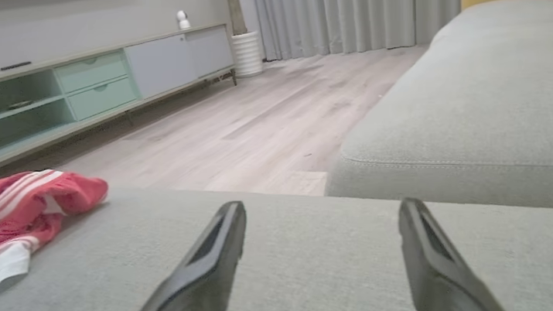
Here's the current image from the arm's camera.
far object the point at (451, 52) vs the point at (186, 16) ... The point at (186, 16)
the grey sofa seat seen at (541, 105)–the point at (155, 256) distance ... 0.56 metres
